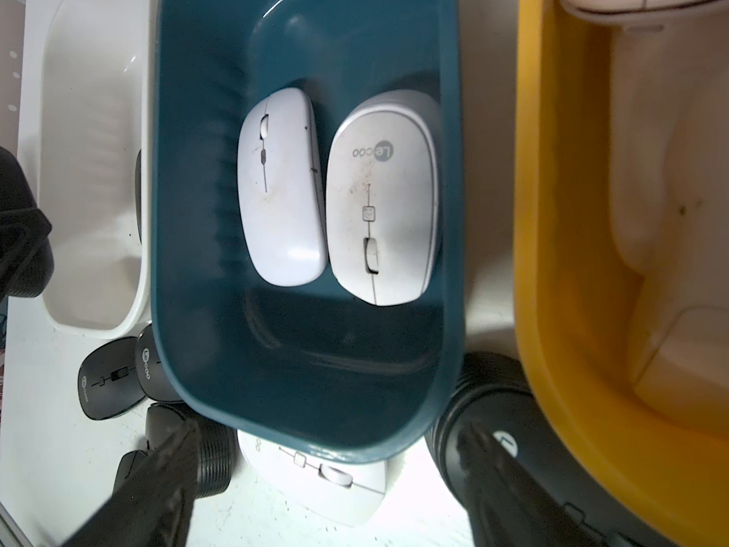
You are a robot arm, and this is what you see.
- alignment move for the white mouse at pixel <279, 189>?
- Left by 2.9 cm, up by 2.6 cm
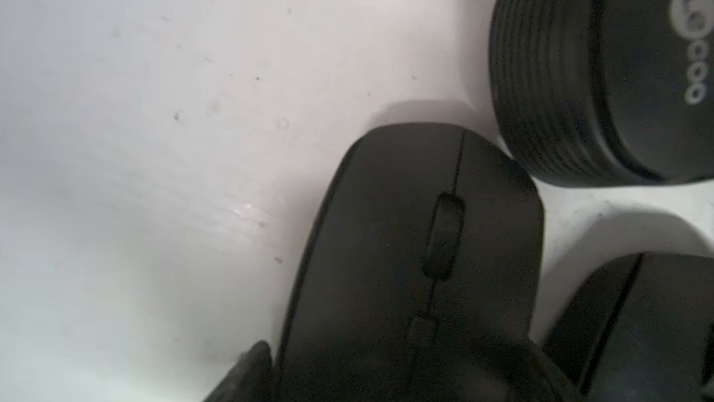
- alignment move for the black mouse at pixel <659, 340>?
- Right by 6.8 cm, up by 1.4 cm
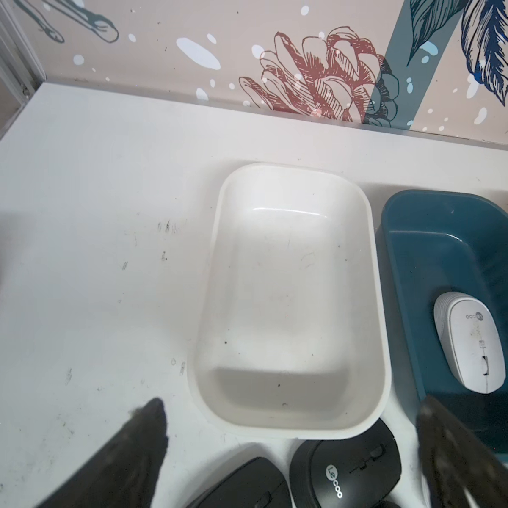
- alignment move for the matte black oval mouse at pixel <253, 487>?
- Left by 2.8 cm, down by 16.6 cm
